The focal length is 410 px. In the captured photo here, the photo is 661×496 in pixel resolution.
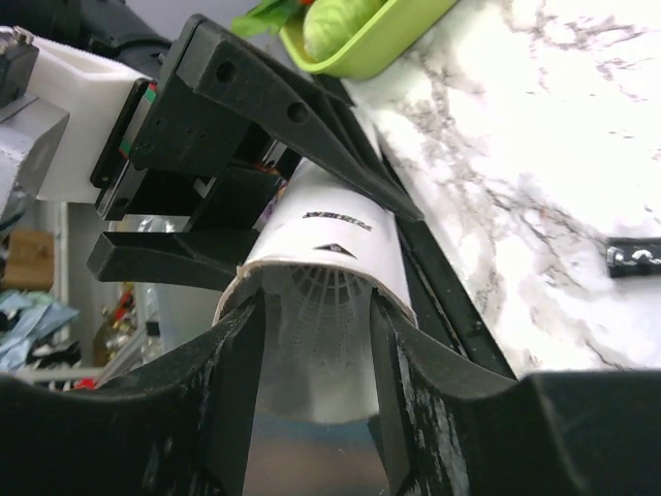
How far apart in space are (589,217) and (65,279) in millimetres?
2278

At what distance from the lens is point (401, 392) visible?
0.09 meters

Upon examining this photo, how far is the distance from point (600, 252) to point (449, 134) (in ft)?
0.59

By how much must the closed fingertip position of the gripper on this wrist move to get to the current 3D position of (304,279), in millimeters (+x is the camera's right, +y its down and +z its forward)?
(-7, -7, 32)

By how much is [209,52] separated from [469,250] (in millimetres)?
300

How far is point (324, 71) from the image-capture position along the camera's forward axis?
1.473 feet

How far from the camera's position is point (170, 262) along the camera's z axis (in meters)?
0.18

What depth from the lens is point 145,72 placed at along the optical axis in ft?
0.60

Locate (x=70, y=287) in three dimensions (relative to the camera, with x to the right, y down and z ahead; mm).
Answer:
(-1440, 206, 2201)

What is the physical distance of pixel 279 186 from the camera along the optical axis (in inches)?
9.31

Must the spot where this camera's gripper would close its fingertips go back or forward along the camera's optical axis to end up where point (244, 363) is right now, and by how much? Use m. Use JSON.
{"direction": "back", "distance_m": 0.036}

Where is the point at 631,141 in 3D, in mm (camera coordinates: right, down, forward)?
(224, -82, 301)

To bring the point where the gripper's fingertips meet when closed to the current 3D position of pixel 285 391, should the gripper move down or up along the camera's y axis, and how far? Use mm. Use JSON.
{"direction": "down", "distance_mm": 31}

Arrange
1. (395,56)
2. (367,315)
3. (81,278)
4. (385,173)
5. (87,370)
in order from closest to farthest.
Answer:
(367,315) < (385,173) < (395,56) < (87,370) < (81,278)

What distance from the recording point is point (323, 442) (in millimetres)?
447

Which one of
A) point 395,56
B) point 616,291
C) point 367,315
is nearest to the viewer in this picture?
point 367,315

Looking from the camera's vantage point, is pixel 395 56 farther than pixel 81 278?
No

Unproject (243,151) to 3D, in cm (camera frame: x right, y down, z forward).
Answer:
(-4.6, -5.0, 20.6)

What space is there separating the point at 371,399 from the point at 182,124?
0.13 m

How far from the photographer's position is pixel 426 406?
0.212 ft

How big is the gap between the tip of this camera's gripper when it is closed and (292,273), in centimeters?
3.3

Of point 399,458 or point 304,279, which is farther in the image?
point 304,279

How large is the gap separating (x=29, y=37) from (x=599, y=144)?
35.9 cm

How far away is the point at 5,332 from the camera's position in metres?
1.71

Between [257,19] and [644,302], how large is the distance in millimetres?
513

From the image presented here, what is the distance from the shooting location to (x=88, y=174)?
0.16 meters

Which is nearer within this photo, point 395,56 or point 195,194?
point 195,194
